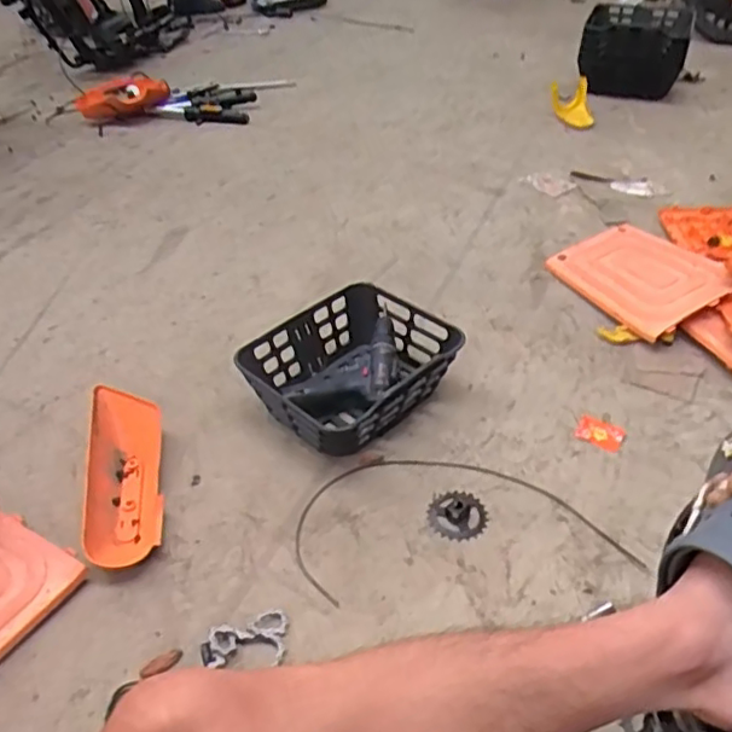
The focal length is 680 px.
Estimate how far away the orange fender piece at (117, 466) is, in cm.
106.1
